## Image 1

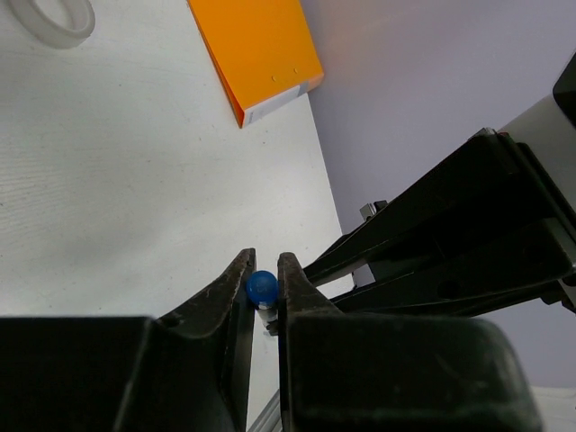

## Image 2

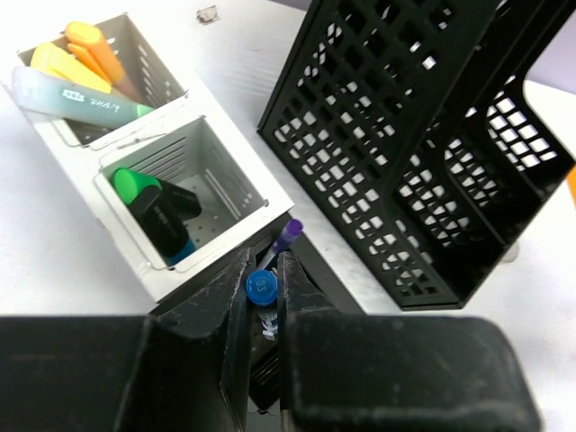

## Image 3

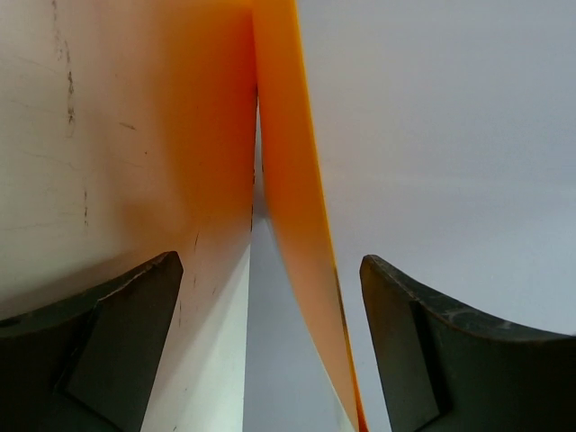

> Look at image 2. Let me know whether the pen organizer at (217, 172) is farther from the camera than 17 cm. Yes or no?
yes
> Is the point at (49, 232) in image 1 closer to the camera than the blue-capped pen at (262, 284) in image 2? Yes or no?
no
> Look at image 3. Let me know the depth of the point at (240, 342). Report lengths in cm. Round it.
36 cm
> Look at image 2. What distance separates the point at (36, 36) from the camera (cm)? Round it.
22 cm
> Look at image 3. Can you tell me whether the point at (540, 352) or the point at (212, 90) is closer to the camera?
the point at (540, 352)
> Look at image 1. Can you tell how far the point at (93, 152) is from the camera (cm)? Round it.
27 cm
